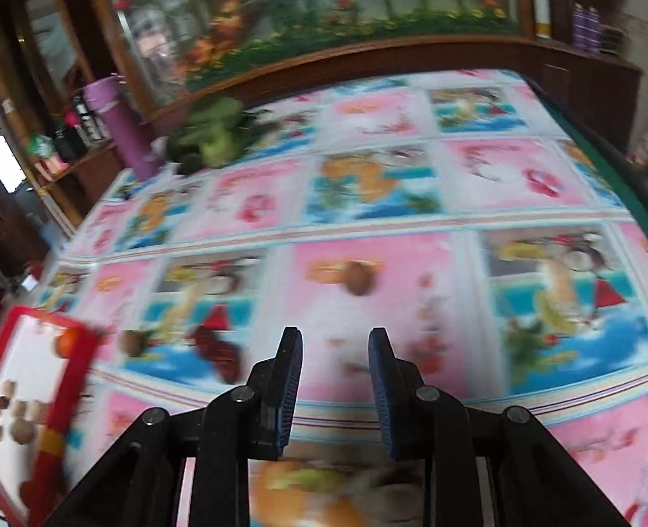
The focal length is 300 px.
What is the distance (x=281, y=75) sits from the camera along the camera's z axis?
40.91 inches

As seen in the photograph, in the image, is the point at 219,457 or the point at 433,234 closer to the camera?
the point at 219,457

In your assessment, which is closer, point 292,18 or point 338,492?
point 338,492

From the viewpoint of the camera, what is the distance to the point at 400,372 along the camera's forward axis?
91 mm

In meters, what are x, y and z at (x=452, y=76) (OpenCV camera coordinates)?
(0.207, -0.304, 0.393)

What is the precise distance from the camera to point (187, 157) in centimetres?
39.2

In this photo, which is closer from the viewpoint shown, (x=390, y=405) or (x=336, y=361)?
(x=390, y=405)

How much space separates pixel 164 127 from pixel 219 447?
1572 millimetres

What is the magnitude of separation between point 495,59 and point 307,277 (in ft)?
4.073

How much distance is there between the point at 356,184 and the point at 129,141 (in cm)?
43.6

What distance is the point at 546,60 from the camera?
77.3 cm

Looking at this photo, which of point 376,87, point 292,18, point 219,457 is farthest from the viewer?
point 292,18

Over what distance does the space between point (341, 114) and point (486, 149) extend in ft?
0.724

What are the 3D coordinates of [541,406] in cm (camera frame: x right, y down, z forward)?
(11.7, 7.9, 12.0)

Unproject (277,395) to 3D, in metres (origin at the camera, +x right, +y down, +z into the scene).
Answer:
(-0.013, 0.037, 0.080)

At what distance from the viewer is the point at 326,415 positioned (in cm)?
15.5

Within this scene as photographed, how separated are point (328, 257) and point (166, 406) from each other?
167 mm

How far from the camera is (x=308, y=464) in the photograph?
138mm

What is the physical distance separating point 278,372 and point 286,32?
1.348m

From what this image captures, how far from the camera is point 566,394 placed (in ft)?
0.385

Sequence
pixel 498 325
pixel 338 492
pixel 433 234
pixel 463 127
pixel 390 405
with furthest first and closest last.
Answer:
1. pixel 463 127
2. pixel 433 234
3. pixel 498 325
4. pixel 338 492
5. pixel 390 405

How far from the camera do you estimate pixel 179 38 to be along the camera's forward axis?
0.966 meters

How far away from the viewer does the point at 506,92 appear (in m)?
0.341
